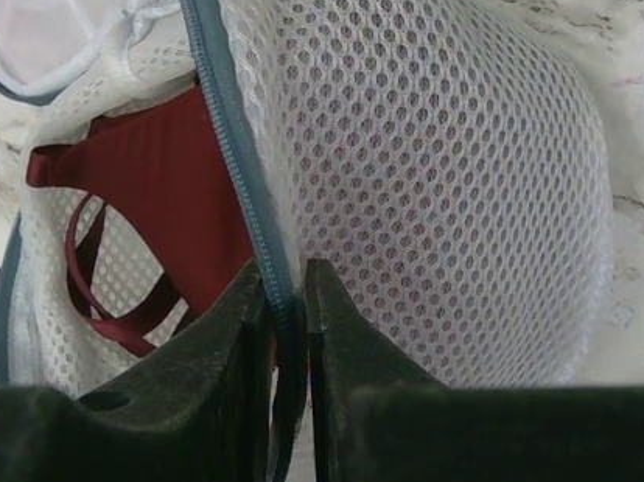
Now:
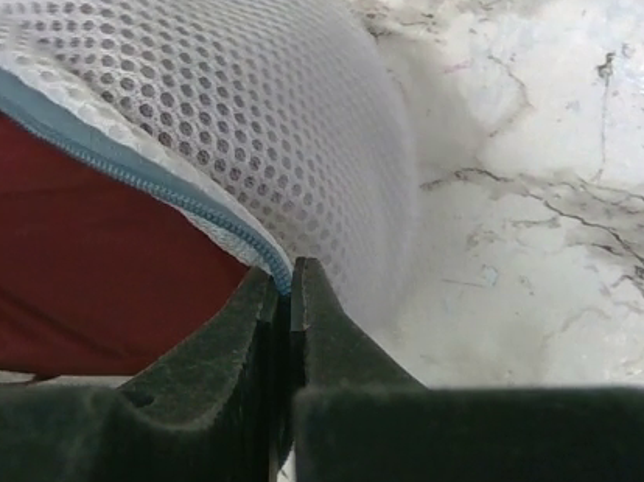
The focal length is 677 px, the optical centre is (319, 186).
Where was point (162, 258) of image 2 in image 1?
hidden
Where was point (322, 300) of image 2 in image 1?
on the gripper
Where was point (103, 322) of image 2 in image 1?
hidden
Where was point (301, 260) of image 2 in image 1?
moved
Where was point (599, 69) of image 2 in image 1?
out of view
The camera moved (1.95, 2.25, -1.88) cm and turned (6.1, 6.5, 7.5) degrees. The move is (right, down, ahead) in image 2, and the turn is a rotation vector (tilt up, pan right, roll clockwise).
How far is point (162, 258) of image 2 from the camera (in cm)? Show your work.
Same point in image 1: hidden, so can't triangulate
Estimated depth ≈ 16.5 cm
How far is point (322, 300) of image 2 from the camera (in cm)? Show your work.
Same point in image 1: it moves with the camera, so can't triangulate
Estimated depth ≈ 11.3 cm
